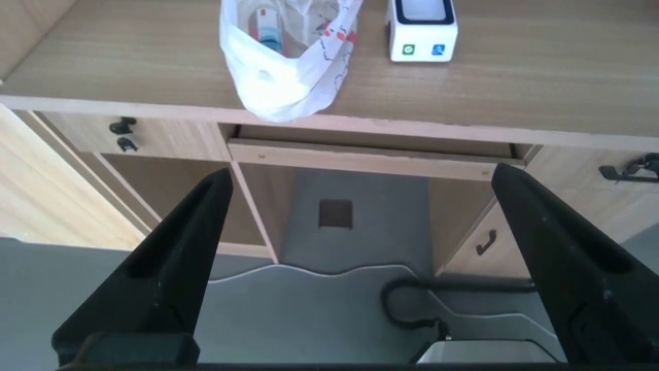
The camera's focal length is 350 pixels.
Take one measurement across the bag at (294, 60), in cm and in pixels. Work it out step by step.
Physical size ~ 16.7 cm
Opposite edges: (226, 60), (348, 60)
Size in pixels = 348 - 226 = 122 px
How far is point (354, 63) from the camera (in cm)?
54.4
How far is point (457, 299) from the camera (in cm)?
105.6
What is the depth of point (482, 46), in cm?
56.9
